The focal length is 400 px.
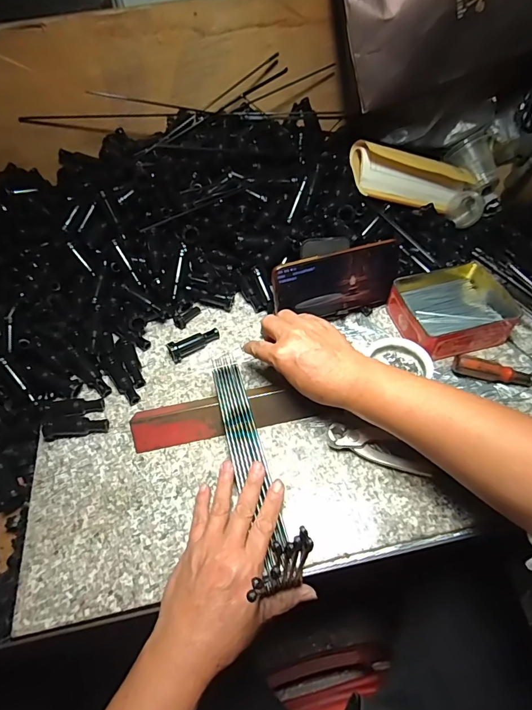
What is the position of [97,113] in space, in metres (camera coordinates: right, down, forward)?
(-0.243, -0.348, 0.561)

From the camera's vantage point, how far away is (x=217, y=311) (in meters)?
0.544

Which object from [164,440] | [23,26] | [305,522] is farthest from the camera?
[23,26]

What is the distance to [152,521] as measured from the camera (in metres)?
0.384

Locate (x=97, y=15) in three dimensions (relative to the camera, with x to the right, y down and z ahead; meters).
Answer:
(-0.213, -0.427, 0.488)

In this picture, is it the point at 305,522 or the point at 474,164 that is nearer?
the point at 305,522

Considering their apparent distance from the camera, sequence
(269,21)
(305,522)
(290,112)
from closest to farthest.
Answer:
(305,522), (269,21), (290,112)

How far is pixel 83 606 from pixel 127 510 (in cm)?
8.2

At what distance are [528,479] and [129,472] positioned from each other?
353mm

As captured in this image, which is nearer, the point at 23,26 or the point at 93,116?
the point at 23,26

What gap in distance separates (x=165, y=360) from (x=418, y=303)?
33.2 centimetres

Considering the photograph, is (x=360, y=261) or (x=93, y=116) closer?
(x=360, y=261)

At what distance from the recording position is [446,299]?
528 millimetres

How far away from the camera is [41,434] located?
0.441m

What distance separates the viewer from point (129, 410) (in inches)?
18.06

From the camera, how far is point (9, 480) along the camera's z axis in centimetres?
41.6

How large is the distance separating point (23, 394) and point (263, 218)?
36.5cm

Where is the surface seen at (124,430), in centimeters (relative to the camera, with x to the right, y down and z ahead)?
(-15.9, 8.4, 44.4)

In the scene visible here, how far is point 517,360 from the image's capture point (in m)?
0.480

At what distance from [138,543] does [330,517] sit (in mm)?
182

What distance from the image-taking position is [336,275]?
1.620 ft

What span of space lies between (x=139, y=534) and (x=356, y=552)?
201mm

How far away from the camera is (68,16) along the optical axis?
0.480 metres
